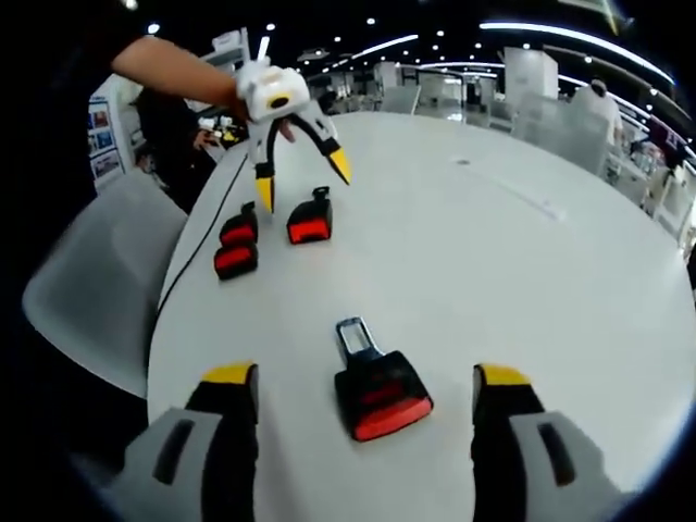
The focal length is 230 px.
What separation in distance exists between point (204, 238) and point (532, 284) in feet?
1.498

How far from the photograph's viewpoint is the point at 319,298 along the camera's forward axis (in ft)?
0.669

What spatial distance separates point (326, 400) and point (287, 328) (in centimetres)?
7.1

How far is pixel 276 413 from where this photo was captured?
0.129 meters

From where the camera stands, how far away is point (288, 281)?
0.224m

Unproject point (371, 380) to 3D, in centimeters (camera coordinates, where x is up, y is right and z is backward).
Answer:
(-6.3, 0.9, -11.6)

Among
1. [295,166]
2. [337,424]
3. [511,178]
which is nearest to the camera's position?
[337,424]

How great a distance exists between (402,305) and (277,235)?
0.191 m

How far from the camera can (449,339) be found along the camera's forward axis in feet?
0.514

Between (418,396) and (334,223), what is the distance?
0.235m

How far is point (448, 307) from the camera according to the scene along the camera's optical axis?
17.8 centimetres

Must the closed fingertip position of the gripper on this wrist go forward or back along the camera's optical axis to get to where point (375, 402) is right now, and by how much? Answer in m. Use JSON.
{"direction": "back", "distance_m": 0.021}

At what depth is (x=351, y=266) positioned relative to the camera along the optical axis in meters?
0.228

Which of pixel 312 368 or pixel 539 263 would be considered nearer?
pixel 312 368

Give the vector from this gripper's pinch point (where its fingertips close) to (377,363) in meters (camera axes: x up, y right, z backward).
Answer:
(0.005, 0.009, -0.001)

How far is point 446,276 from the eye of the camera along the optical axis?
20.3 cm

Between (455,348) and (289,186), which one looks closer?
(455,348)

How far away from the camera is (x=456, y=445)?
99mm

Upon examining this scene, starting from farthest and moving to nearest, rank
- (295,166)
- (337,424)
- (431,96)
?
(431,96) > (295,166) > (337,424)

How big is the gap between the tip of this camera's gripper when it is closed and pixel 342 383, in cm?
1.4

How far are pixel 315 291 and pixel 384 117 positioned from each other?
125.0cm

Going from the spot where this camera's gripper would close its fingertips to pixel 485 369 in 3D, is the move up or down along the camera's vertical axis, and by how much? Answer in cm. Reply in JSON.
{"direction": "up", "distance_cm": 1.7}

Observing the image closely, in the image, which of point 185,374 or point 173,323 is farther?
point 173,323

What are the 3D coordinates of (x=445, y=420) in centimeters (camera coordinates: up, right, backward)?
(-9.7, 5.7, -11.4)

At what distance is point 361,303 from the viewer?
19.3 cm

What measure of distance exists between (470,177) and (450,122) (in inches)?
32.74

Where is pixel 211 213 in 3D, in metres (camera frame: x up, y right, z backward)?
(0.109, -0.297, -0.397)
